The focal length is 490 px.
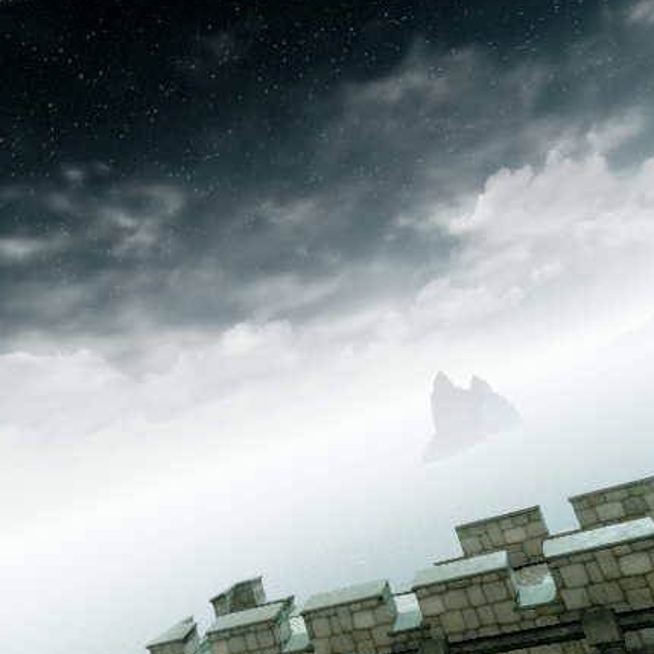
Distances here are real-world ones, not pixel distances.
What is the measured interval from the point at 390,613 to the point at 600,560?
4798mm

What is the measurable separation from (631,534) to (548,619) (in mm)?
2436

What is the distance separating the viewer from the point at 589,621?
9.56 metres

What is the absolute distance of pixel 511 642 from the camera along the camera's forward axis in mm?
10190

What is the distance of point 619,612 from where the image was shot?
31.1 feet

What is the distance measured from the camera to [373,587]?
11.9 metres

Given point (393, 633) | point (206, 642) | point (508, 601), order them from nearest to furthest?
point (508, 601), point (393, 633), point (206, 642)

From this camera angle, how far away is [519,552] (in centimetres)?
1343

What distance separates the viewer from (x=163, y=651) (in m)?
14.2

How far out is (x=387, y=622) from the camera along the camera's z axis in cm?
1149

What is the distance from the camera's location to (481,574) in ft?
34.7

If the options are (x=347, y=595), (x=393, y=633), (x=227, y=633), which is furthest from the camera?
(x=227, y=633)

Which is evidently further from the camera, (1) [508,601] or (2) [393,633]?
(2) [393,633]

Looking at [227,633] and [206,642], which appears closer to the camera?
[227,633]

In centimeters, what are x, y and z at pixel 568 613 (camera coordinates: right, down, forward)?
(489, 569, 988)

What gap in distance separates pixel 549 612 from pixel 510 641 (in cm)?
102

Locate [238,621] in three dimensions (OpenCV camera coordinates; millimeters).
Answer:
(-2229, 7574, 13353)

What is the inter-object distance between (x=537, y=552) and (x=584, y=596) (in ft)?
11.8

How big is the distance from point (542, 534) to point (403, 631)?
4.70 meters

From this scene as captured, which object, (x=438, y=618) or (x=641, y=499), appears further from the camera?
(x=641, y=499)

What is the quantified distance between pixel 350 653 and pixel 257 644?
255cm

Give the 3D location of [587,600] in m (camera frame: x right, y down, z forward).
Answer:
(5.23, 5.36, 9.74)

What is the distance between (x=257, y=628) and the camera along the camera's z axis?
12.9m
